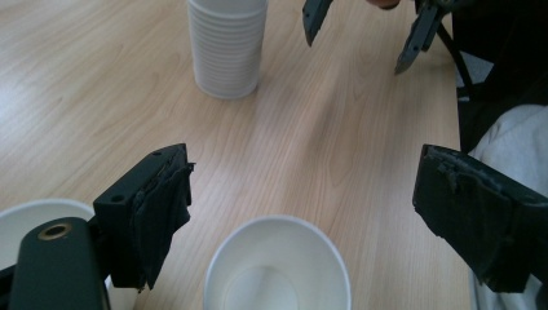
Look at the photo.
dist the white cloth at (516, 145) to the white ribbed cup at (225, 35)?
31.4 centimeters

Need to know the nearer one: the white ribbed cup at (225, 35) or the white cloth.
the white ribbed cup

